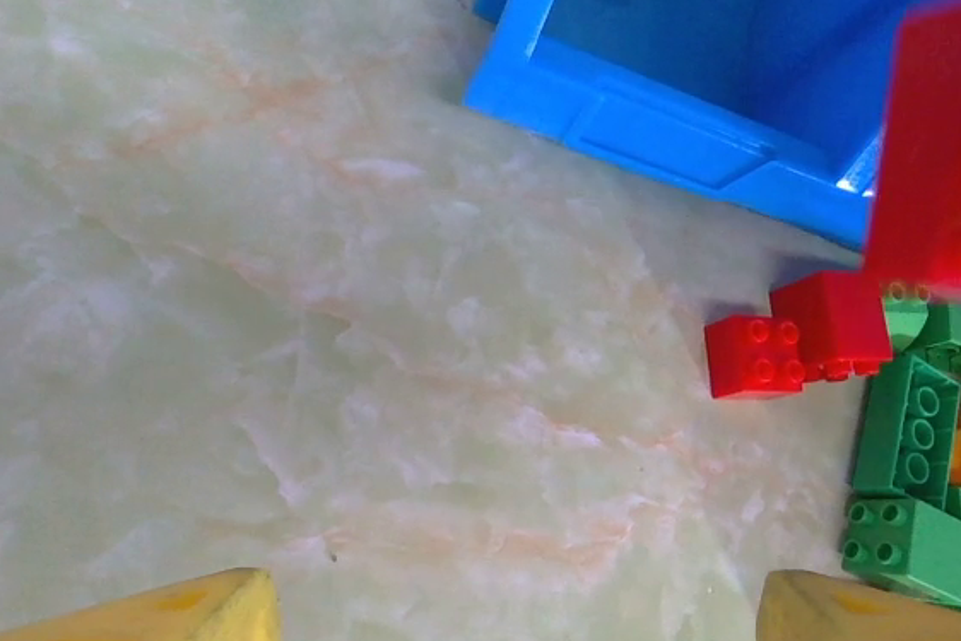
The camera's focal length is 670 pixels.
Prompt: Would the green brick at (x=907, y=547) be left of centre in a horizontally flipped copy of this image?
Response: yes

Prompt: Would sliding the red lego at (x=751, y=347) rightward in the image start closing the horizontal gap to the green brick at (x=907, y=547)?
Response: yes

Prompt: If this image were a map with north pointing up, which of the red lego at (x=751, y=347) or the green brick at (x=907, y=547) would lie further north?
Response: the red lego

